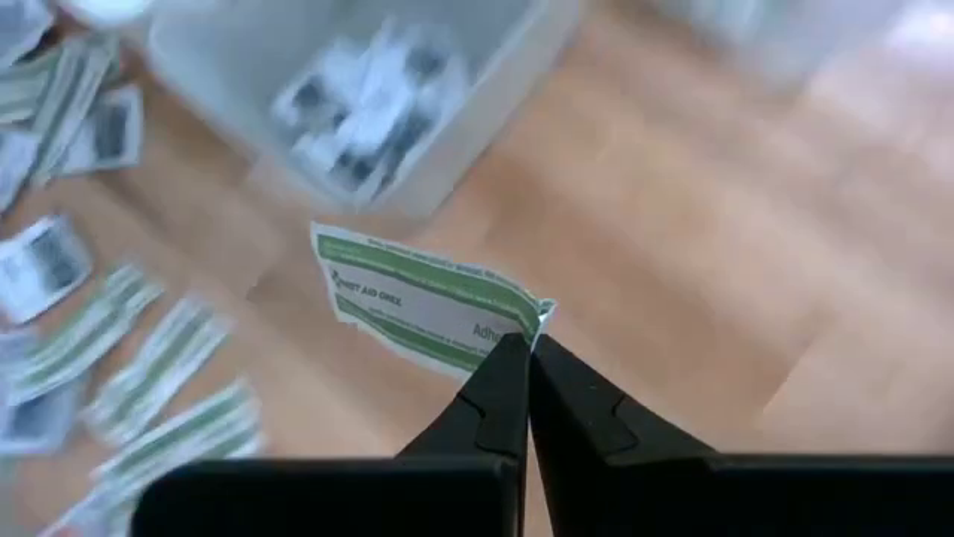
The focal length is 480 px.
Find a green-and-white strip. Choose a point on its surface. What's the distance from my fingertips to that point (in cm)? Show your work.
Where the fingertips would meet: at (533, 350), depth: about 10.9 cm
Green-and-white strip: at (184, 342), depth: about 26.8 cm
Forward = object depth - fingertip depth = 26.8 - 10.9 = 15.9 cm
Right of the fingertips: about -18.0 cm
Down from the fingertips: about 2.3 cm
Total distance = sqrt(forward^2 + right^2 + down^2) = sqrt(15.9^2 + (-18.0)^2 + 2.3^2) = 24.1 cm
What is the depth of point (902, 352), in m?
0.239
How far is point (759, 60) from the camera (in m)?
0.270
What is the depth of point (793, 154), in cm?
26.0
